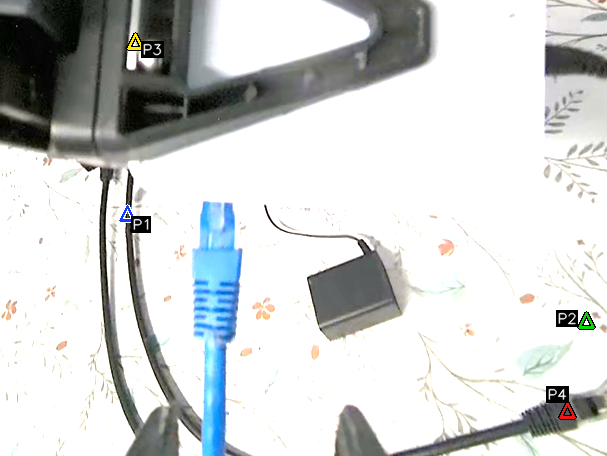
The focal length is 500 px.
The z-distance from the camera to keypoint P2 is 298 millimeters.
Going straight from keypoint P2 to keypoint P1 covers 350 millimeters.
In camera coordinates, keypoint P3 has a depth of 98 millimeters.
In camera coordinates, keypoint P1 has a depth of 447 millimeters.
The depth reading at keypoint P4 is 277 millimeters.
